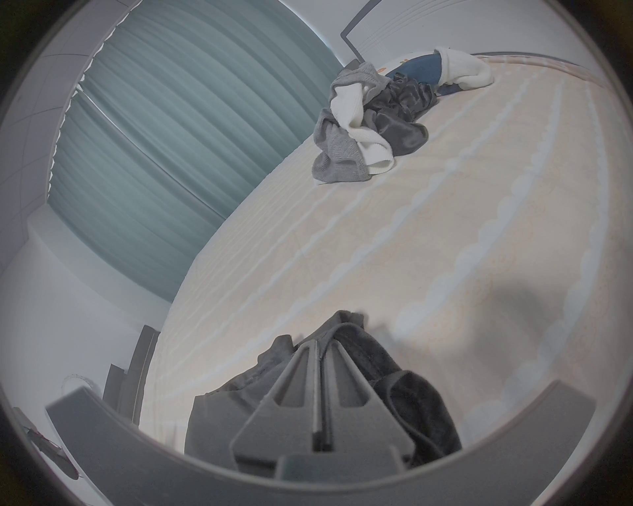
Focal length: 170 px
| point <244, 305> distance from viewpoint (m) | 0.254 |
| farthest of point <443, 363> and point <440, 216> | point <440, 216> |
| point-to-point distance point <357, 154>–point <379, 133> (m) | 0.051 |
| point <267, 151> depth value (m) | 1.274 |
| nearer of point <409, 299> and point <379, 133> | point <409, 299> |
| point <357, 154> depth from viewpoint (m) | 0.219 |
